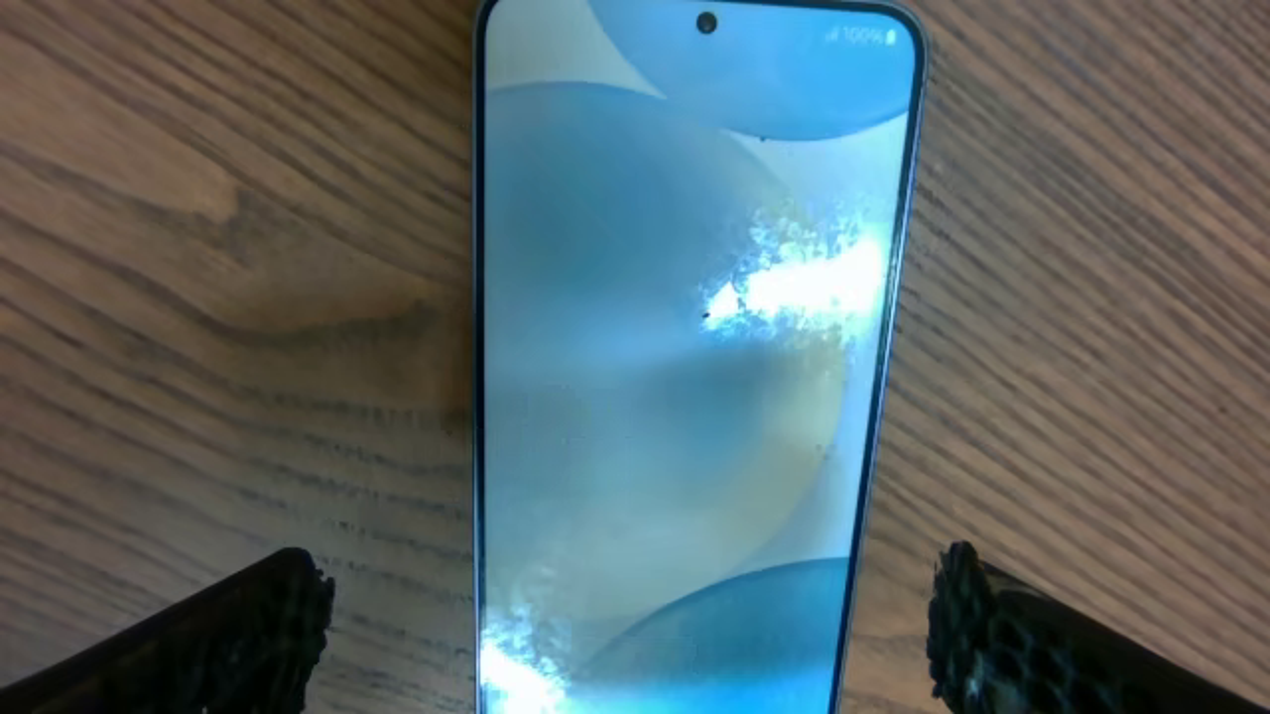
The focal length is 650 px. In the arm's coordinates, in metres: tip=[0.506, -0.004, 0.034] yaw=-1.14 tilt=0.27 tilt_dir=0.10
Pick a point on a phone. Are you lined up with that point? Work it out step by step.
Phone: pixel (695, 139)
Where the gripper would land: (618, 505)
Gap right in the picture ≈ 0.013 m
Gap up in the picture ≈ 0.067 m
Picture right, in the arm's axes = (cos(yaw), sin(yaw)) = (cos(-1.14), sin(-1.14)) = (0.418, -0.909)
Picture up, in the arm's axes = (-sin(yaw), cos(yaw)) = (0.909, 0.418)
Move = gap right × picture right + gap up × picture up = 0.013 × (0.418, -0.909) + 0.067 × (0.909, 0.418) = (0.066, 0.016) m
New position = tip + move = (0.506, -0.004) + (0.066, 0.016) = (0.572, 0.012) m
Distance to move = √(0.066² + 0.016²) = 0.068 m
Lined up (within 0.02 m)? 0.068 ≥ 0.02, so no
